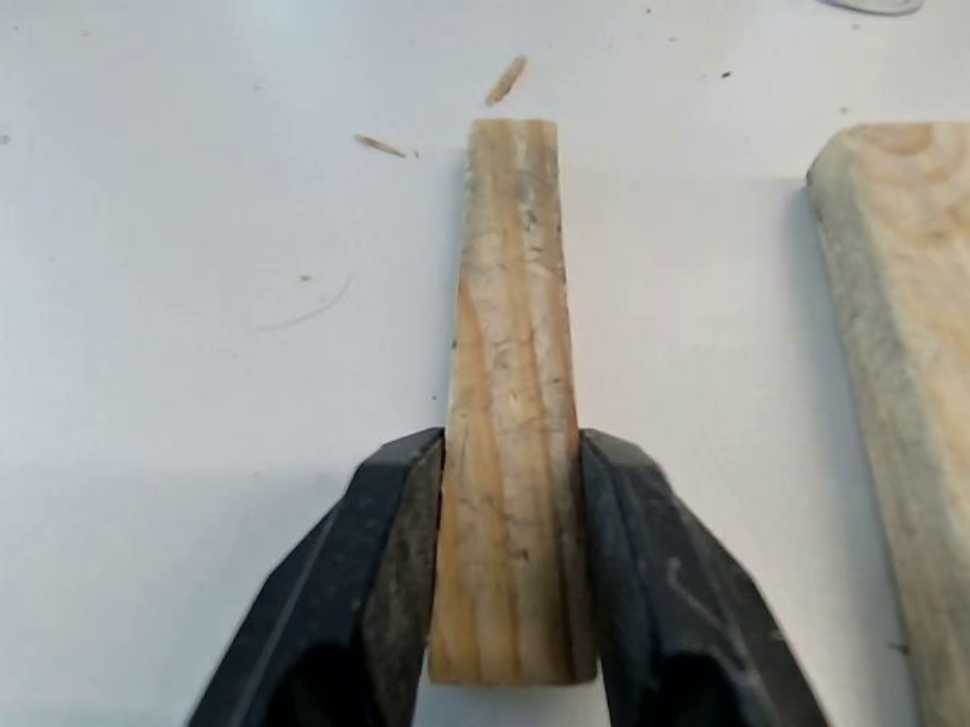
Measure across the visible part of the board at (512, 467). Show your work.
True span ≈ 13.7 cm
Opposite edges: (512, 121), (512, 683)
Span in pixels = 683 - 121 = 562 px
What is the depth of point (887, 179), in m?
0.117
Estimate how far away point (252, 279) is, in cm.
12.5
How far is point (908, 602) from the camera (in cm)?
9.0
